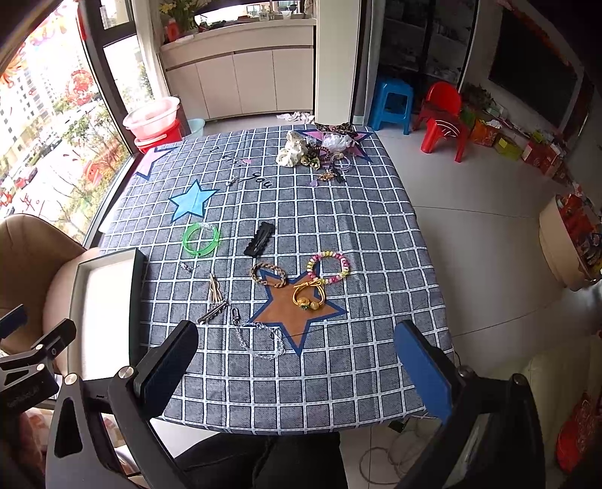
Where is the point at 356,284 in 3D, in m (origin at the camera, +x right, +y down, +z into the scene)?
(0.105, 0.049, 0.386)

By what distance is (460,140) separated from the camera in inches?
48.78

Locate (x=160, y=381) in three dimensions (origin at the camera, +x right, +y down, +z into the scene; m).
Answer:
(-0.052, 0.049, 0.069)

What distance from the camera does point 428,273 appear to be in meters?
0.39

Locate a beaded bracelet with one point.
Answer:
[327,267]

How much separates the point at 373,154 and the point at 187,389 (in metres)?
0.69

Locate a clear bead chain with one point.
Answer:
(263, 340)

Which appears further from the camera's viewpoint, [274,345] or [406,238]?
[406,238]

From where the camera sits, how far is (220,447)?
0.36 meters

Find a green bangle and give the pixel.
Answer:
(201, 239)

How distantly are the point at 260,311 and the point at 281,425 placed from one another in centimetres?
19.0

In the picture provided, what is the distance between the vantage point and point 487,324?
832 mm

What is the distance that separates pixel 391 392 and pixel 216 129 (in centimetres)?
198.2

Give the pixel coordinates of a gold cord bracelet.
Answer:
(309, 296)

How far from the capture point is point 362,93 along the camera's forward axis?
1.33 meters

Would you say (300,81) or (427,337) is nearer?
(427,337)

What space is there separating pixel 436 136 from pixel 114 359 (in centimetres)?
202.3

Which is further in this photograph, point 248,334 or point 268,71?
point 268,71

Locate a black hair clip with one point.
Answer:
(259,238)

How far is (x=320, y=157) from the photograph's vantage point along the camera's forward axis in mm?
541

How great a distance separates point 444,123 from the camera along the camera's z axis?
3.896 feet

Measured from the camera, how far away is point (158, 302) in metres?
0.38

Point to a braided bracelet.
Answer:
[268,274]
